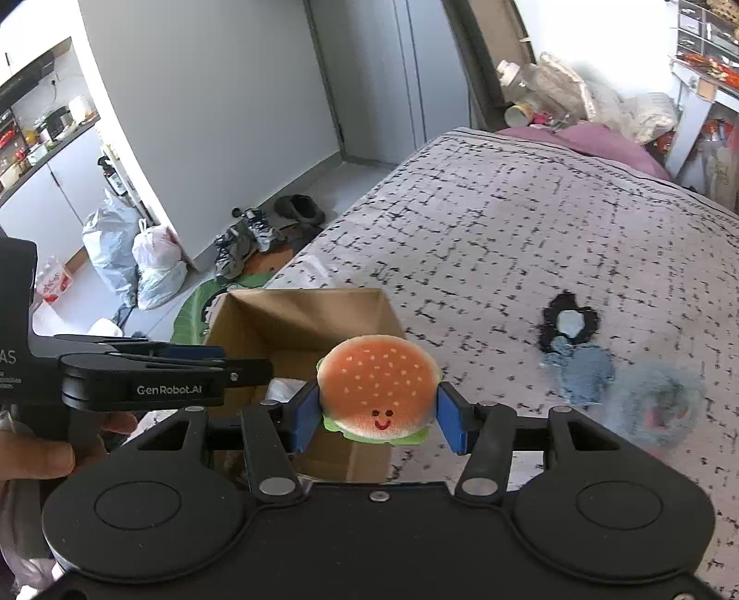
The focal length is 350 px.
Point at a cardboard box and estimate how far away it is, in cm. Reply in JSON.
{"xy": [291, 327], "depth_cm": 32.8}
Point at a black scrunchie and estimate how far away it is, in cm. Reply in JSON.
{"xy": [566, 301], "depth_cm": 31.0}
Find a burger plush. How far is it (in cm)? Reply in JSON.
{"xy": [378, 384], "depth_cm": 12.7}
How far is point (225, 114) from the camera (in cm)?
109.2
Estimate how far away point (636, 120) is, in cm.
55.0
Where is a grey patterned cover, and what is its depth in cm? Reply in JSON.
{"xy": [475, 232], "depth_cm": 44.1}
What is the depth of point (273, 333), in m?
0.343
